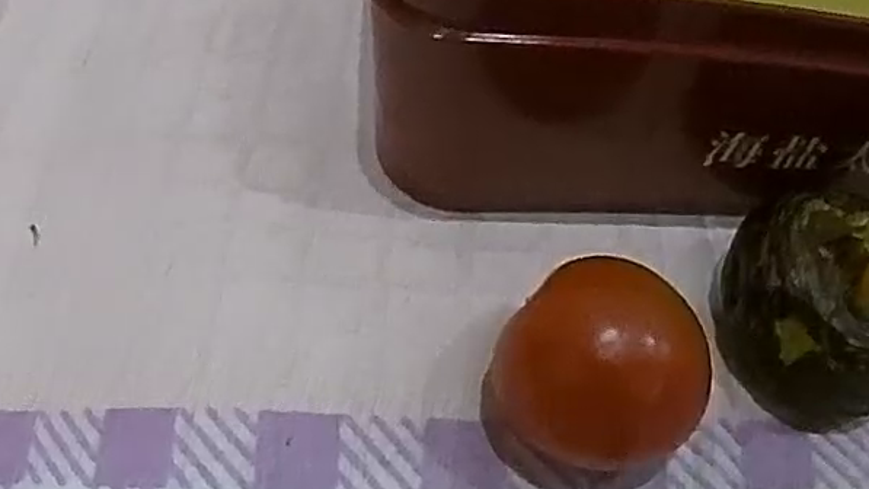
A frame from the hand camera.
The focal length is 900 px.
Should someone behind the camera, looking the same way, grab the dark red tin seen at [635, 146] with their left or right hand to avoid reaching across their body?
Right.
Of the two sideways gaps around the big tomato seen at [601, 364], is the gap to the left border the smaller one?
No.
